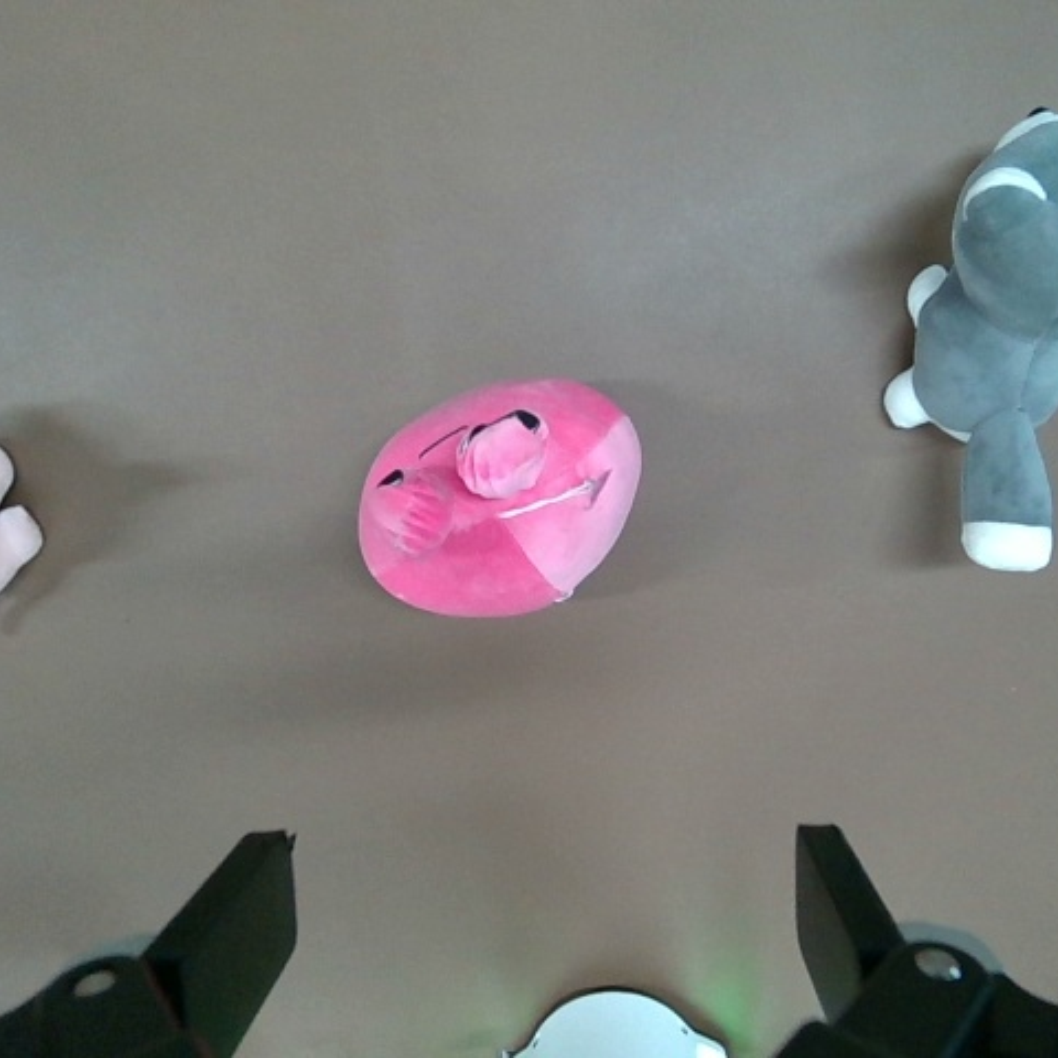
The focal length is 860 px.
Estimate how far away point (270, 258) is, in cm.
59.8
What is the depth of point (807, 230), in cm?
59.0
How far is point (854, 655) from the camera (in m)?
0.65
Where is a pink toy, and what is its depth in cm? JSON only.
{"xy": [497, 501], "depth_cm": 47.2}
